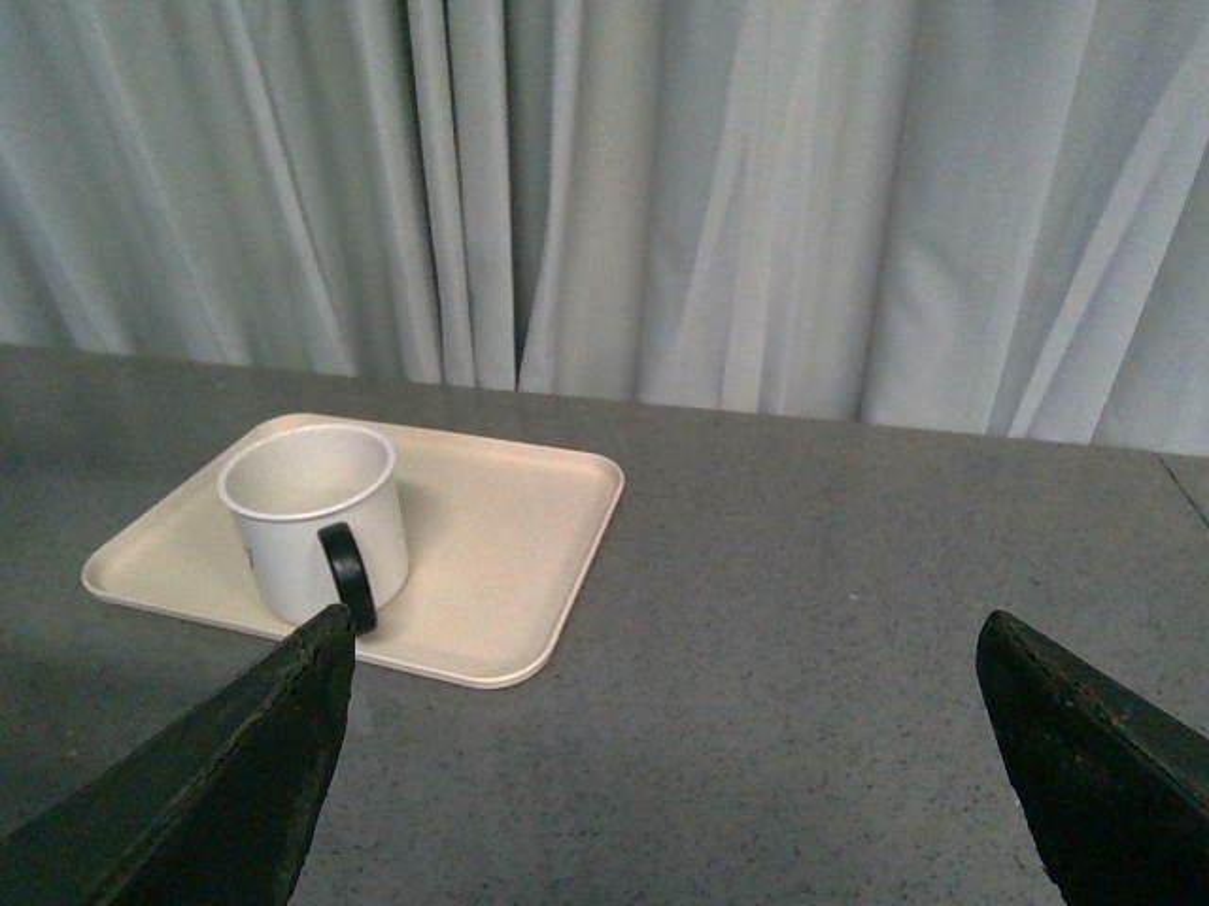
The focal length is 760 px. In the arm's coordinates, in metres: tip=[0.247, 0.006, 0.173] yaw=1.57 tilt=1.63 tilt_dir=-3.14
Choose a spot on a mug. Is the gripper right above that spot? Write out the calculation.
Mug: pixel (308, 491)
Where the gripper would land: below the picture
Offset right in the picture: about -0.195 m
Offset up in the picture: about 0.323 m
Picture right, in the arm's axes = (cos(yaw), sin(yaw)) = (cos(1.57), sin(1.57)) = (0.001, 1.000)
Picture up, in the arm's axes = (-sin(yaw), cos(yaw)) = (-1.000, 0.001)
Move = offset right * picture right + offset up * picture up = -0.195 * (0.001, 1.000) + 0.323 * (-1.000, 0.001) = (-0.323, -0.195) m
Target = tip + move = (0.247, 0.006) + (-0.323, -0.195) = (-0.076, -0.189) m
Distance to move = sqrt((-0.323)^2 + (-0.195)^2) = 0.377 m
Lined up (within 0.02 m)? 0.377 >= 0.02, so no
